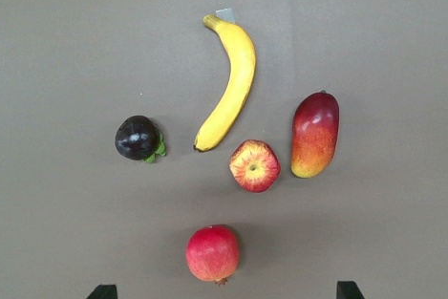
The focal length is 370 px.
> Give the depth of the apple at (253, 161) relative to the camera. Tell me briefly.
The camera is 495 millimeters from the apple at (253, 161).
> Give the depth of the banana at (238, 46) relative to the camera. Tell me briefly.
The camera is 500 millimeters from the banana at (238, 46).
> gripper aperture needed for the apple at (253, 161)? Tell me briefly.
About 66 millimeters across.
